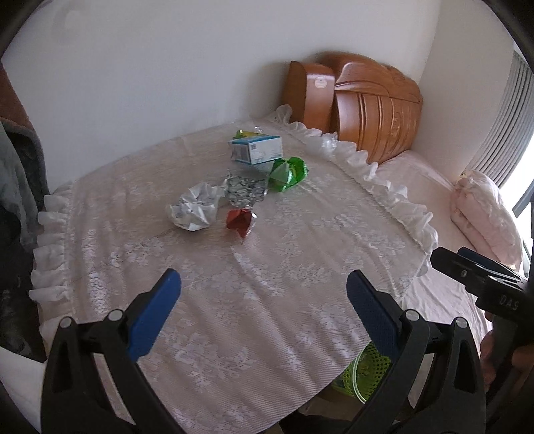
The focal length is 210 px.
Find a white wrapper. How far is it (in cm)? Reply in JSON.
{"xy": [195, 211], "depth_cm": 26.2}
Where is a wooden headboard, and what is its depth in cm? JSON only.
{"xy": [356, 97], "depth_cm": 61.0}
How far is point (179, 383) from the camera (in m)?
0.161
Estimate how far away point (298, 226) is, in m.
0.317
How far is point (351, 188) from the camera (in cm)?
38.8
